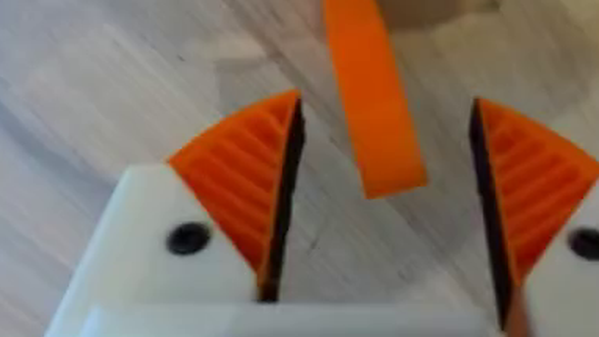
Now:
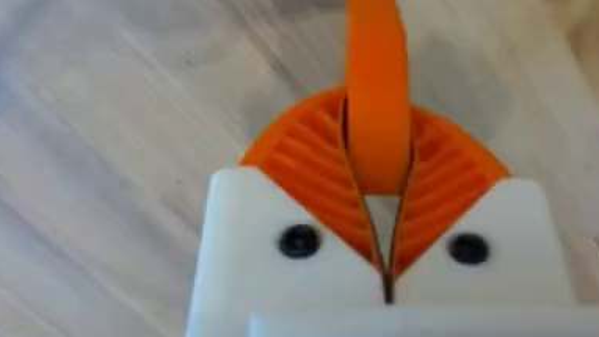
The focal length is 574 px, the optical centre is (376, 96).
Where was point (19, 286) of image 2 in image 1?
[2, 284]
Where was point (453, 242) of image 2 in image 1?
on the gripper
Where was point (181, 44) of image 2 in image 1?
[169, 37]
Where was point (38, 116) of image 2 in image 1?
[10, 112]
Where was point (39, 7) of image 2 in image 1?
out of view
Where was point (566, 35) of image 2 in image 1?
out of view
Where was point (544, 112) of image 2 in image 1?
out of view
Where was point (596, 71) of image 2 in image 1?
out of view
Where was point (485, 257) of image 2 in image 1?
on the gripper
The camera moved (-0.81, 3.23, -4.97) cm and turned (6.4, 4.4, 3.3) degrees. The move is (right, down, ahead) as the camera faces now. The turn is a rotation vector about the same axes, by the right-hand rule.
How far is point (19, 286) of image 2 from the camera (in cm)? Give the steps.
Match in image 1: (2, 284)
Lens distortion: small
Corrected for the turn = (2, 284) rotated by (-6.4, -4.4, -3.3) degrees = (-70, 397)
Shift in y = 397 - 286 = 111 px
Pixels from centre = 397 - 96 = 301 px
Depth = (focal length * move down - pixels from centre * move ahead) / shift = (574 * 3.23 - 301 * (-4.97)) / 111 = (1854.02 - (-1495.97)) / 111 = 3349.99 / 111 = 30.2 cm
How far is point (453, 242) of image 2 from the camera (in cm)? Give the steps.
Match in image 1: it moves with the camera, so can't triangulate
Depth: about 13.9 cm
